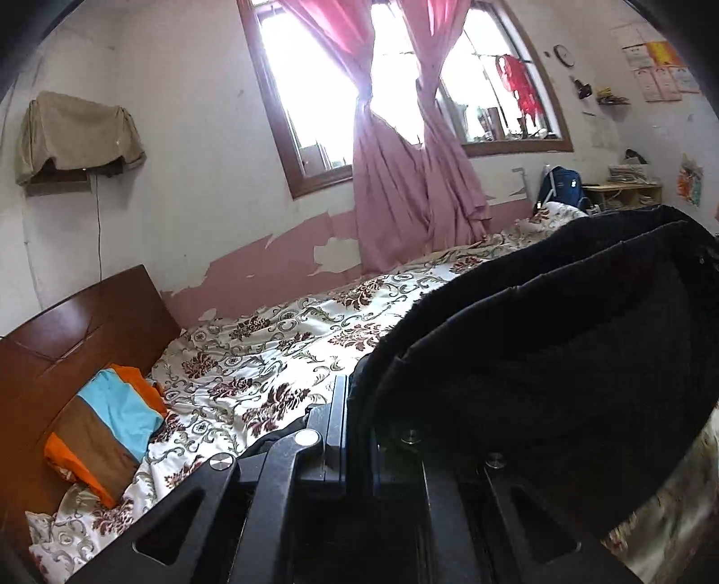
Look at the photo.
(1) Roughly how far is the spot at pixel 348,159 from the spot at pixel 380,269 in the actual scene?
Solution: About 0.59 m.
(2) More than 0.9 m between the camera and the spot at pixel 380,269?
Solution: Yes.
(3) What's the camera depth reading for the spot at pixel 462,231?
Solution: About 1.25 m.
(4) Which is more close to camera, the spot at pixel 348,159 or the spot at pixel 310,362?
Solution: The spot at pixel 310,362.
